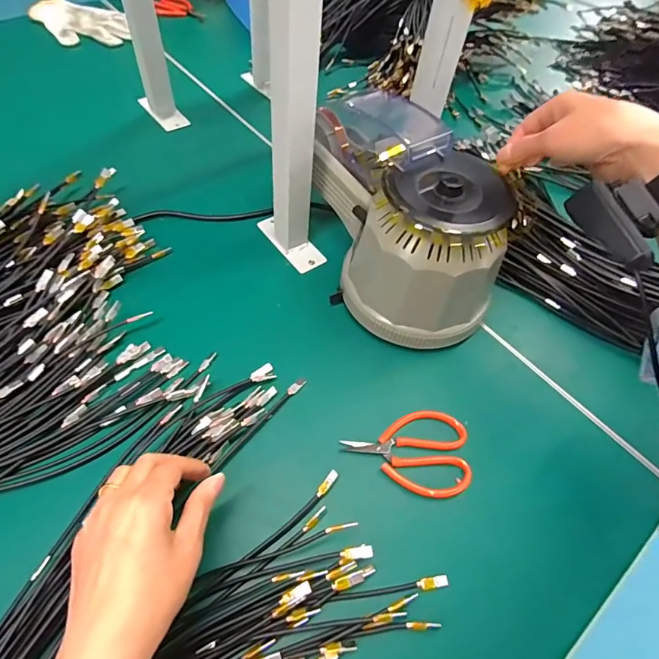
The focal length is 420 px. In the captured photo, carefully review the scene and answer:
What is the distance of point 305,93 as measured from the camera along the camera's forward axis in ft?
1.21

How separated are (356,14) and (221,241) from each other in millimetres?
564

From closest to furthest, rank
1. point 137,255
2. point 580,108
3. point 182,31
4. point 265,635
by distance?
point 265,635, point 580,108, point 137,255, point 182,31

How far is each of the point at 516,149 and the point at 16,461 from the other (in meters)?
0.51

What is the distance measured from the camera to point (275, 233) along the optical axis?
52.4 centimetres

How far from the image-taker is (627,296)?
45.7 centimetres

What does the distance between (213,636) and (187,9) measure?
1.06 m

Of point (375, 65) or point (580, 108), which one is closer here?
point (580, 108)

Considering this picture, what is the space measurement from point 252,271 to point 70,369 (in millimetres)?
218

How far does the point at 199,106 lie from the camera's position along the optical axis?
677 mm

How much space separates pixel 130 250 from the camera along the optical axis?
1.540 ft

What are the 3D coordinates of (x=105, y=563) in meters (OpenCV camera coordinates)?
(-0.125, 0.130, 0.230)

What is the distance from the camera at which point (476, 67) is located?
85.3 centimetres

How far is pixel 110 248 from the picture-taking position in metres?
0.47

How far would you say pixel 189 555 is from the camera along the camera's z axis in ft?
0.83

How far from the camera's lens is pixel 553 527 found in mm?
378

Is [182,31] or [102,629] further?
[182,31]

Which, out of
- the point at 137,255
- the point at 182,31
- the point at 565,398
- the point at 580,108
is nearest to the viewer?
the point at 580,108

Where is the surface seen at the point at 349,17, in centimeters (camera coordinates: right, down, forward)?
(3.6, -56.3, 78.8)

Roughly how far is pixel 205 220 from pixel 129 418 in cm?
26.8

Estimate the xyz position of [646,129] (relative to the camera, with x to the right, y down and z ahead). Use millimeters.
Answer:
(219, -138, 302)

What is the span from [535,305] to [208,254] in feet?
1.29

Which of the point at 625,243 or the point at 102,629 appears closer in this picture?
the point at 102,629
